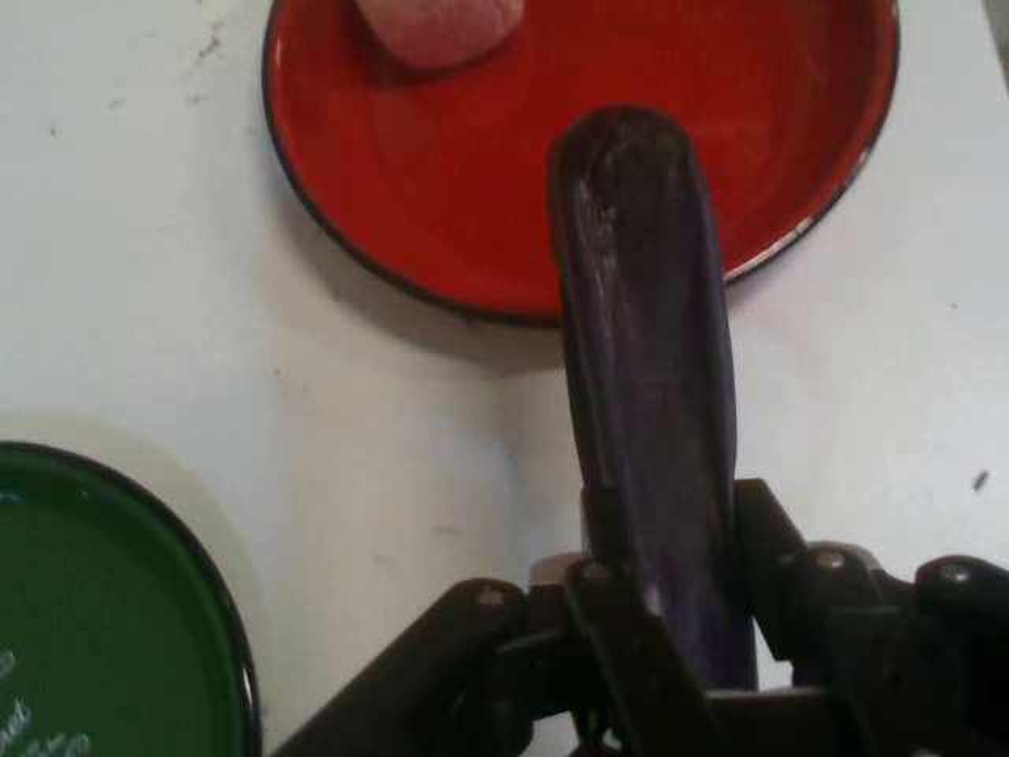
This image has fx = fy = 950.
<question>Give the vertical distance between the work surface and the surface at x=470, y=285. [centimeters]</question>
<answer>about 2.1 centimeters</answer>
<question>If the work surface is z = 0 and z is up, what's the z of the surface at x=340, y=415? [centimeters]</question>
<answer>about 0.0 centimeters</answer>
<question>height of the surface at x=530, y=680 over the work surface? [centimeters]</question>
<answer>about 21.1 centimeters</answer>
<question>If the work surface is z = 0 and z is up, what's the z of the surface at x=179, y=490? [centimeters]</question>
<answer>about 0.0 centimeters</answer>
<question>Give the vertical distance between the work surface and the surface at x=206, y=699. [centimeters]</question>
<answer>about 1.6 centimeters</answer>
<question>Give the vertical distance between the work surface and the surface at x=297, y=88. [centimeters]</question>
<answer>about 2.2 centimeters</answer>
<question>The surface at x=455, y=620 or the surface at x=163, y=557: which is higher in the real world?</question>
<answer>the surface at x=455, y=620</answer>
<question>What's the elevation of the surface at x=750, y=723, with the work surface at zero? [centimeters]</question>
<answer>about 22.9 centimeters</answer>
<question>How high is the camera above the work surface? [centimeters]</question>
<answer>about 34.5 centimeters</answer>
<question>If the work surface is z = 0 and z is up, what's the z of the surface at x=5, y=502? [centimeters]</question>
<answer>about 1.5 centimeters</answer>
